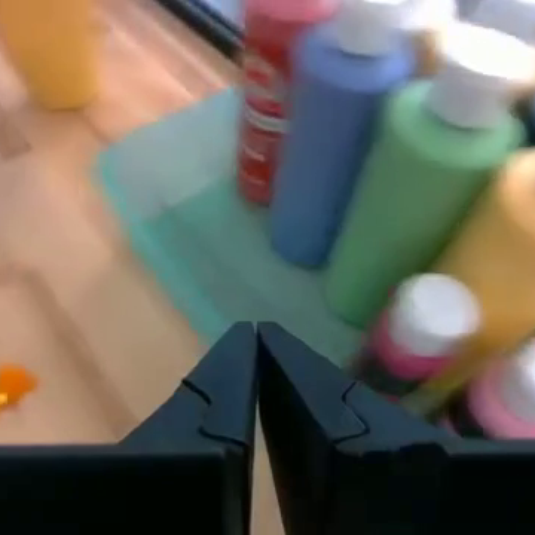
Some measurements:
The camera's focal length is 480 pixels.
Picture this frame reflected across its vertical center line. On which side of the green bottle @ (451, 134), left or right, does the yellow bottle @ (40, 27) land?
A. right
B. left
A. right
Left or right: which direction should I push the green bottle @ (451, 134) to widen its gap from the photo's centre line?
A. left
B. right
B. right
If the box drawn around the yellow bottle @ (40, 27) is expanded until it covers the small pink paint bottle @ (427, 321) too, which vertical edge of the box stays where it was, the left or right one?
A. right
B. left
B. left
If someone wrongly assumed the yellow bottle @ (40, 27) and the green bottle @ (451, 134) were equally far from the camera, would they underestimate or overestimate how big the yellow bottle @ (40, 27) is compared with the green bottle @ (451, 134)?
A. overestimate
B. underestimate
B. underestimate
